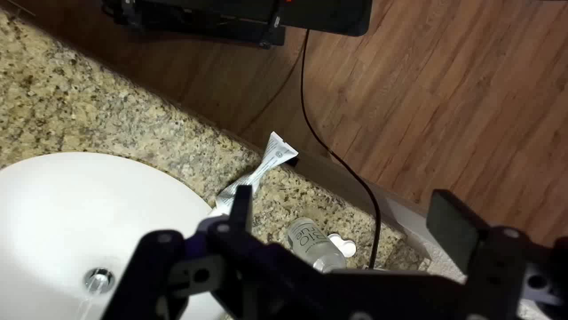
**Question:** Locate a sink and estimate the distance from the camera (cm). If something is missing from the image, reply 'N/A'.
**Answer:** <66, 199>, 56 cm

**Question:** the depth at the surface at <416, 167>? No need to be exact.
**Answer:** Approx. 169 cm

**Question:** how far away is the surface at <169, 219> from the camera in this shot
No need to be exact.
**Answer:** Approx. 60 cm

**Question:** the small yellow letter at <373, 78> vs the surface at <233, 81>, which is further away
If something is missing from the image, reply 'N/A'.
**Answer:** N/A

